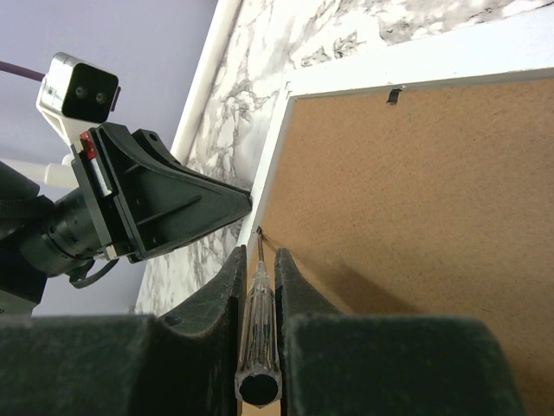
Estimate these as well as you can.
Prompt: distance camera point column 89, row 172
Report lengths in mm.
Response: Roughly 237 millimetres

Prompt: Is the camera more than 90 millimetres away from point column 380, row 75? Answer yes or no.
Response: Yes

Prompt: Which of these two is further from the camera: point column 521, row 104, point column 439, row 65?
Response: Point column 439, row 65

